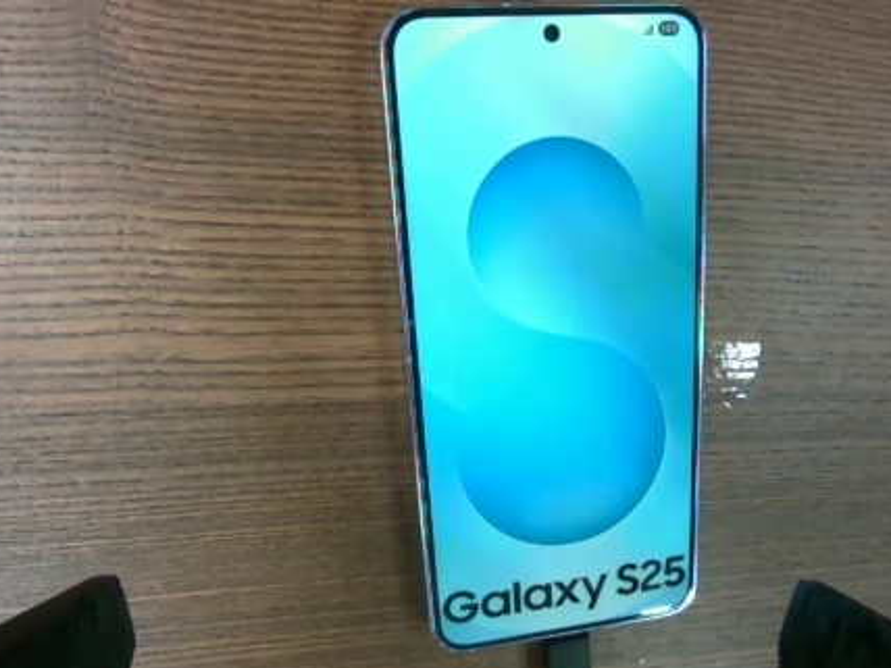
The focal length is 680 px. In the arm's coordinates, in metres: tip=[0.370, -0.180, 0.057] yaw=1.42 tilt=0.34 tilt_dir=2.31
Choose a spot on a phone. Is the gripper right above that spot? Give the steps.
Phone: at (546, 96)
Spot straight below the gripper: (400, 461)
Error right in the picture ≈ 0.030 m
Error up in the picture ≈ 0.082 m
Picture right, in the arm's axes = (cos(yaw), sin(yaw)) = (cos(1.42), sin(1.42)) = (0.150, 0.989)
Picture up, in the arm's axes = (-sin(yaw), cos(yaw)) = (-0.989, 0.150)
Move = error right · picture right + error up · picture up = 0.030 · (0.150, 0.989) + 0.082 · (-0.989, 0.150) = (-0.077, 0.042) m
Goal = tip + move = (0.370, -0.180) + (-0.077, 0.042) = (0.293, -0.138) m
Length of the move = √((-0.077)² + 0.042²) = 0.088 m
Lined up (within 0.02 m)? 0.088 ≥ 0.02, so no
